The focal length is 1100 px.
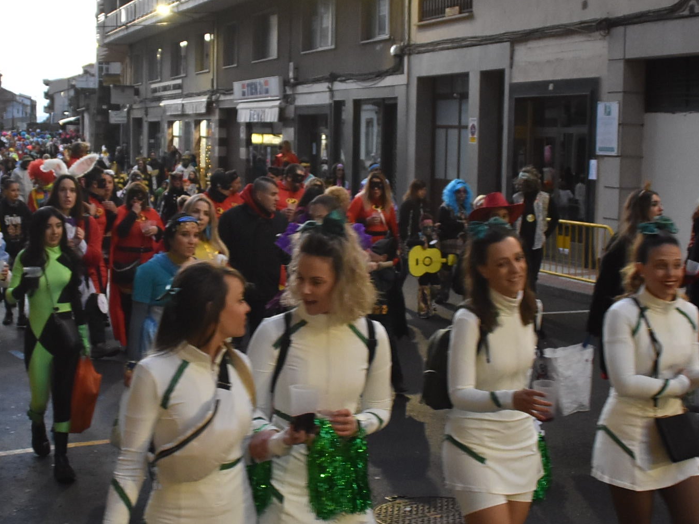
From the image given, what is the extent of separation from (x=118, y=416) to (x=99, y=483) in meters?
3.65

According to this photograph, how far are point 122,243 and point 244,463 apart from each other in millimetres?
6748

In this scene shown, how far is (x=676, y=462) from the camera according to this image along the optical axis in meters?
4.18

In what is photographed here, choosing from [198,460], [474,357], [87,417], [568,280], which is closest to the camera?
[198,460]

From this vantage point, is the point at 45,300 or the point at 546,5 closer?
the point at 45,300

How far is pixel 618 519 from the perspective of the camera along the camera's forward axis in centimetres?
440

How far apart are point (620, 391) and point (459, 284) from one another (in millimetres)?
872

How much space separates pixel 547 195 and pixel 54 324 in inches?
464

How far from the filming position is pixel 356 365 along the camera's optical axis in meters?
3.65

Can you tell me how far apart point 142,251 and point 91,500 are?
12.3 feet

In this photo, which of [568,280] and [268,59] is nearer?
[568,280]

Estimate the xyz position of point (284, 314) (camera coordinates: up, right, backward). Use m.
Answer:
(-0.18, -0.22, -3.75)

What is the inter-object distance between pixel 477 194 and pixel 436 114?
9.00 feet

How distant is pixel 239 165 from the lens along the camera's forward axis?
115ft

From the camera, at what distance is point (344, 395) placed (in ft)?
11.9

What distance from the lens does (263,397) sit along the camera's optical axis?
3633 mm

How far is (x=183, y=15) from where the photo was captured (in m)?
36.5

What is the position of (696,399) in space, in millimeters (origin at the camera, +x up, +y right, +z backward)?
(-907, 2295, -7287)

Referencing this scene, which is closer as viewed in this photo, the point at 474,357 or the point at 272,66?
the point at 474,357

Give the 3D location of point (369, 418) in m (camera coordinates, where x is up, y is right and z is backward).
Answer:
(-0.51, 0.07, -3.61)

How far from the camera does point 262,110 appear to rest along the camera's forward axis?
100ft

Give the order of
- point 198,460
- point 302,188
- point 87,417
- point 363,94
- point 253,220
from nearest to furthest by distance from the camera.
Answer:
point 198,460 → point 87,417 → point 253,220 → point 302,188 → point 363,94

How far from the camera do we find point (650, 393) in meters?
4.10
